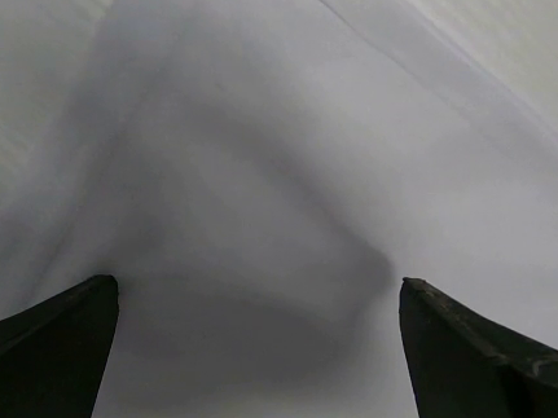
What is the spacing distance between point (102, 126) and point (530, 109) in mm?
127

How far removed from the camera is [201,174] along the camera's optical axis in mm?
146

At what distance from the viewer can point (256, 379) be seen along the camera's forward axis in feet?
0.544

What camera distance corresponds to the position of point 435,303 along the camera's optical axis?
11.8cm

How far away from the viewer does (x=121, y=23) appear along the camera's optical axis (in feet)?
0.437

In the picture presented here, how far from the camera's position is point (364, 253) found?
0.161m

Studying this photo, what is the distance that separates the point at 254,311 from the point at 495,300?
0.083 metres

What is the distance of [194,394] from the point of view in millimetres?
163

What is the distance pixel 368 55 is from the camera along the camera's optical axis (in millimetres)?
146

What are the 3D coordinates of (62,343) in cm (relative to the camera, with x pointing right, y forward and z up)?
(-4.8, 11.1, -3.0)

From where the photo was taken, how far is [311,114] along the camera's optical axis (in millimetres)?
147

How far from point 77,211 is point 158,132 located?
3.2 centimetres

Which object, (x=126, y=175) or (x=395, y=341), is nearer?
(x=126, y=175)

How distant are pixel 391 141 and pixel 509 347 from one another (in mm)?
78

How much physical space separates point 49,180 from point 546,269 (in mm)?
162

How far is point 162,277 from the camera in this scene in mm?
152

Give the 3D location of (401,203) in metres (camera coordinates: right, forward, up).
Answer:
(0.038, 0.159, 0.002)

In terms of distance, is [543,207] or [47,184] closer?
[47,184]

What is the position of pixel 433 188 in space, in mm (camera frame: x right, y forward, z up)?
(48, 159, 6)

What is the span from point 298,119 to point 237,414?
0.099m
